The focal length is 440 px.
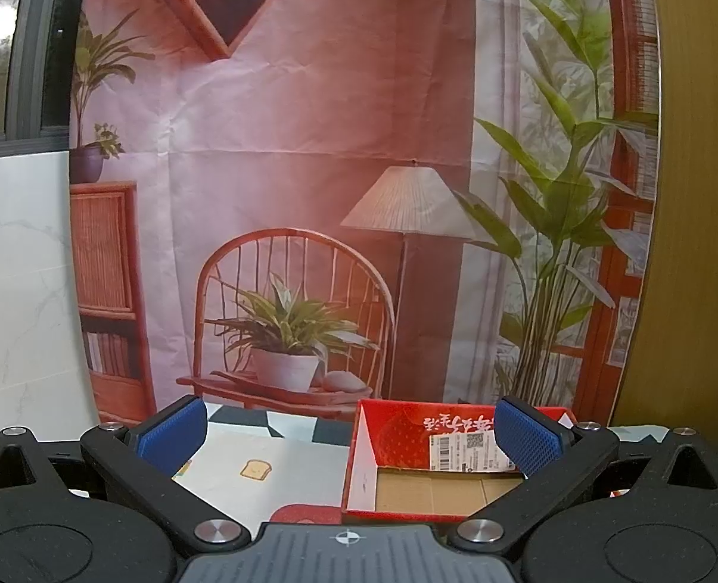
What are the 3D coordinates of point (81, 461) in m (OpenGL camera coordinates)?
(-0.060, -0.037, -0.077)

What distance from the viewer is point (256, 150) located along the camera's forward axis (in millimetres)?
754

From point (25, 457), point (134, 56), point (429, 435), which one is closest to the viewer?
point (25, 457)

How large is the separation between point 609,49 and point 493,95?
0.267 m

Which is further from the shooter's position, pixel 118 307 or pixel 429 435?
pixel 118 307

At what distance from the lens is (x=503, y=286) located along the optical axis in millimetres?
785

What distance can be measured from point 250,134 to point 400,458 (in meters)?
0.601

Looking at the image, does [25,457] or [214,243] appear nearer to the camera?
[25,457]

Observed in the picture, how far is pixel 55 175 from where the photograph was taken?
93.1 centimetres

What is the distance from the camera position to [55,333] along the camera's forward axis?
107.7cm

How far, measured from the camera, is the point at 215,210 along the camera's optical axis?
79.0cm

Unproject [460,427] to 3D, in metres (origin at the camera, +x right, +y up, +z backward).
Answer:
(0.139, -0.186, -0.573)

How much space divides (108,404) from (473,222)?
3.048ft

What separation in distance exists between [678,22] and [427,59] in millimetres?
531

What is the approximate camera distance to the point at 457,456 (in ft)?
1.910

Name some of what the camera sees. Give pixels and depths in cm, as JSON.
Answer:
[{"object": "desk", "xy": [262, 455], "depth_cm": 62.9}, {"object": "red box", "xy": [405, 479], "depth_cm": 58.5}]

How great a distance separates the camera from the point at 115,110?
29.27 inches

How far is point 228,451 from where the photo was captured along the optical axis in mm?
632
